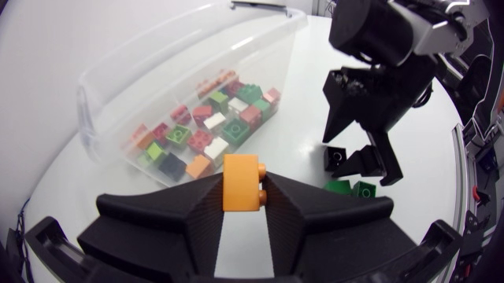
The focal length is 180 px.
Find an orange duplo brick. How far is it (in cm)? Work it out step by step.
Location: (242, 182)
Edge pixels: (244, 154), (244, 211)
Size in pixels = 211 - 154 = 57 px
Actual size: about 3.2 cm
Distance from the camera = focal length * actual size / size in pixels = 180 * 3.2 / 57 = 10.1 cm
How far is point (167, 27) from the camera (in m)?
0.230
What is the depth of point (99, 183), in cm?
24.7
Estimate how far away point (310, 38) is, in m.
0.530
